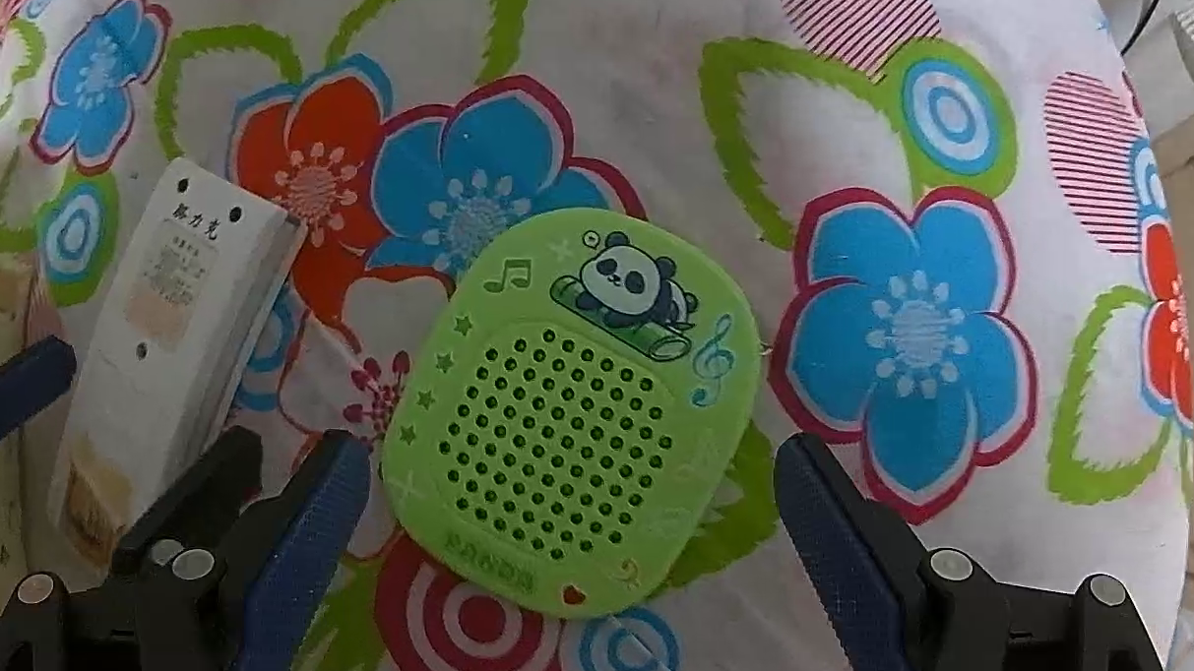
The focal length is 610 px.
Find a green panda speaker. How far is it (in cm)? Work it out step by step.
Location: (575, 393)
Edge pixels: (427, 336), (722, 483)
Size in pixels = √((722 − 427)² + (483 − 336)²) = 330 px
True size ≈ 7.4 cm
Depth = focal length × true size / size in pixels = 610 × 7.4 / 330 = 13.7 cm
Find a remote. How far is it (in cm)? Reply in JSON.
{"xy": [182, 284], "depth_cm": 13.2}
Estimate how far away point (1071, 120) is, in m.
0.143
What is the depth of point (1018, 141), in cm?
14.3
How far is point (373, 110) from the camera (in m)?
0.159
